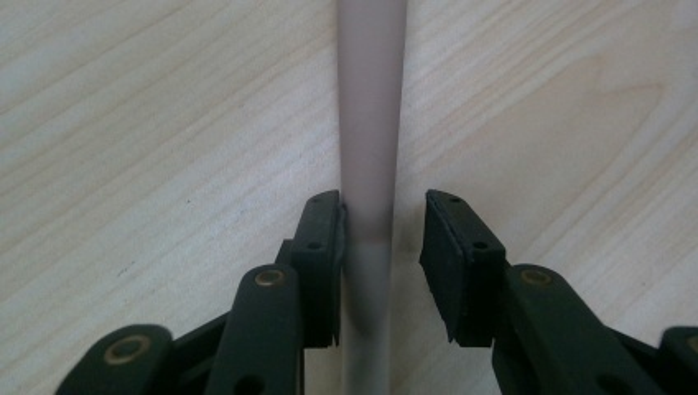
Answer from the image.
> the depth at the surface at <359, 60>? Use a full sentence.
The z-distance from the camera to the surface at <359, 60> is 0.091 meters.
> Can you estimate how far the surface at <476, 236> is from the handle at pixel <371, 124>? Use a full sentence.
The distance of the handle at pixel <371, 124> from the surface at <476, 236> is about 0.038 meters.
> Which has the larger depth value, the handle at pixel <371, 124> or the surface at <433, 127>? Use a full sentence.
Of the pair the handle at pixel <371, 124> and the surface at <433, 127>, the one farther out is the surface at <433, 127>.
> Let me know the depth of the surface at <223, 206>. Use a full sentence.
The surface at <223, 206> has a depth from the camera of 0.113 meters.
